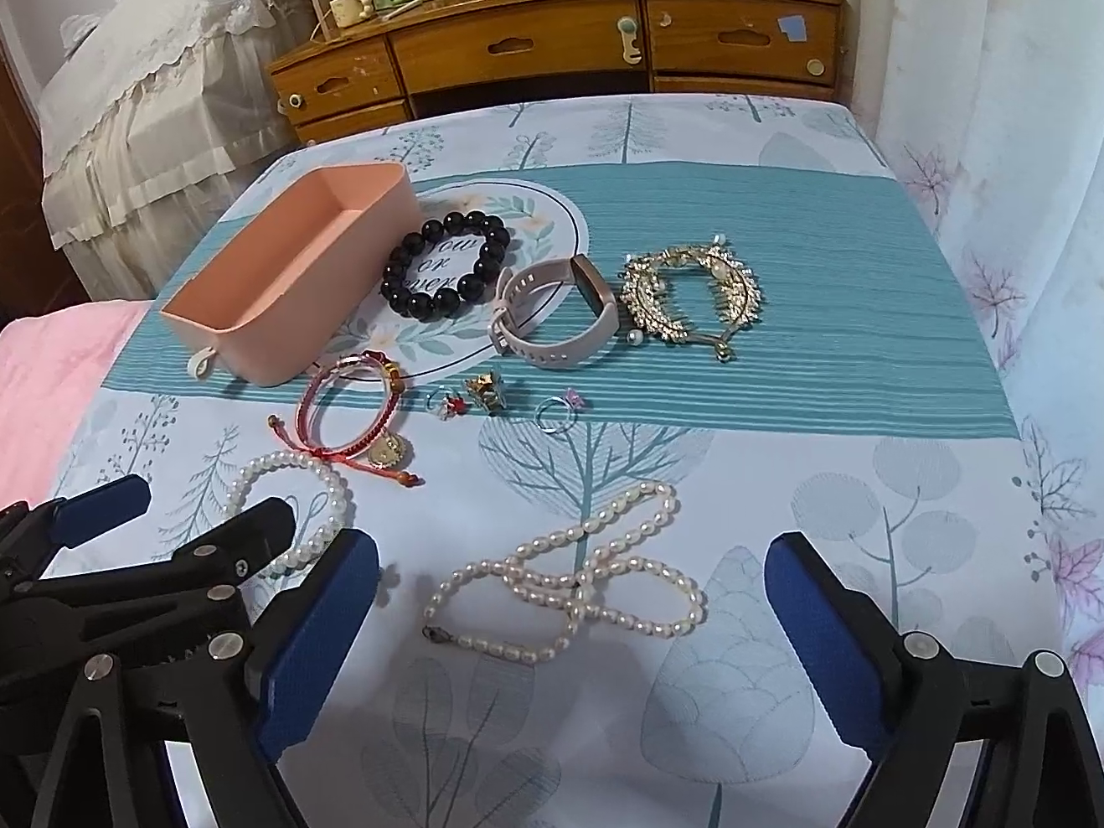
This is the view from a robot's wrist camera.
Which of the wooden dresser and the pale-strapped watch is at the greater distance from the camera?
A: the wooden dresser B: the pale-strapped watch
A: the wooden dresser
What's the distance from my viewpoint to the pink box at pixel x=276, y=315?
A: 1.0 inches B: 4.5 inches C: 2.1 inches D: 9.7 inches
D: 9.7 inches
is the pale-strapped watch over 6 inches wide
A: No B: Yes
A: No
